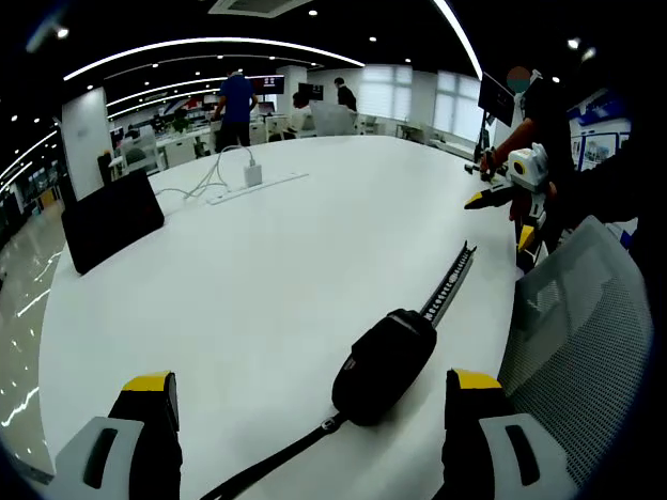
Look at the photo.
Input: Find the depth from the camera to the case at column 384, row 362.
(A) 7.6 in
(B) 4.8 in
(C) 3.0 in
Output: (B) 4.8 in
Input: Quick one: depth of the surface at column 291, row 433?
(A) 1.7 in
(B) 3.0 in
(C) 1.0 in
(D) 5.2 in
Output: (D) 5.2 in
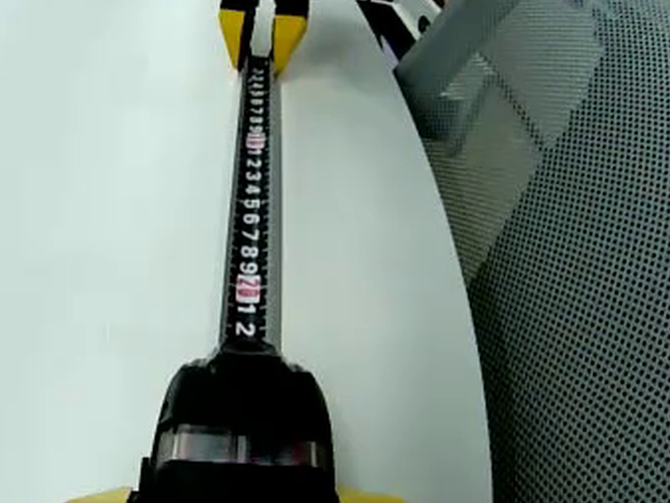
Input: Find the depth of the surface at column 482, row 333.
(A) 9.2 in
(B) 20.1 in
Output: (A) 9.2 in
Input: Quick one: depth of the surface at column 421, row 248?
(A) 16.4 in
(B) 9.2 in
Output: (B) 9.2 in
